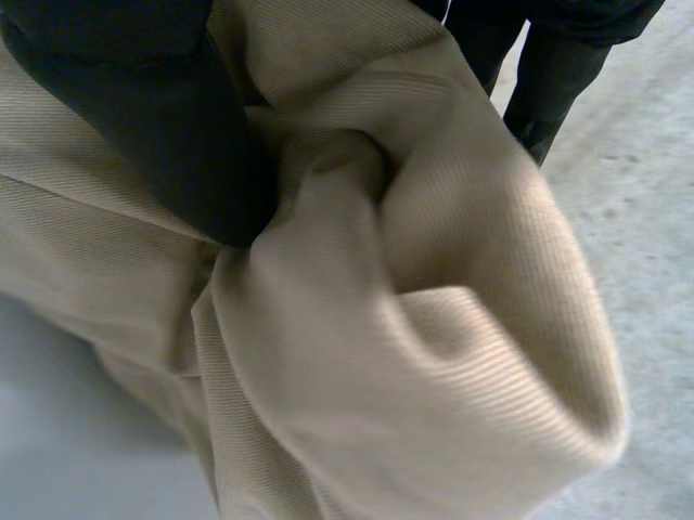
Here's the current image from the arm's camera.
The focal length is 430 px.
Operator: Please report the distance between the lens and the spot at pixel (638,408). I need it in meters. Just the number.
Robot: 0.506
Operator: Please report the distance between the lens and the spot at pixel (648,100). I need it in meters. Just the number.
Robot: 0.562
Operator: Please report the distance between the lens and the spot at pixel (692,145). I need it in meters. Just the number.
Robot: 0.535
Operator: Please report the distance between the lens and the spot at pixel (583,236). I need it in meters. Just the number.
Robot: 0.560
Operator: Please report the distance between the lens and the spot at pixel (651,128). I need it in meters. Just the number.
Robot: 0.555
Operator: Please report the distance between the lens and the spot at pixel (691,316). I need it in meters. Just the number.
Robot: 0.504
